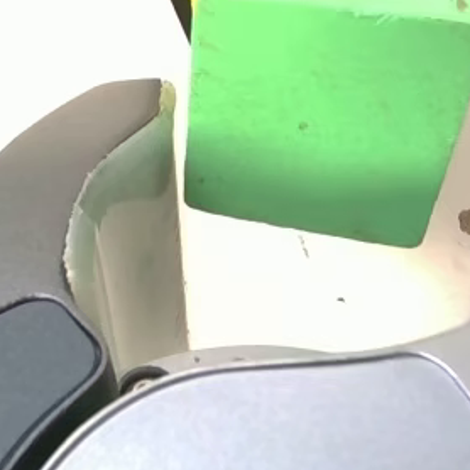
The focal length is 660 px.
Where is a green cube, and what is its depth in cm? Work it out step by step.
Pixel: (337, 41)
Endpoints: (192, 56), (469, 102)
Span in the image = sqrt((469 - 192)^2 + (102 - 56)^2) = 281 px
True span ≈ 3.8 cm
Depth = focal length * true span / span in the image = 660 * 3.8 / 281 = 8.9 cm
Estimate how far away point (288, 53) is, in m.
0.092
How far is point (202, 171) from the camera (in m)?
0.104
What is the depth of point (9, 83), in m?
0.259
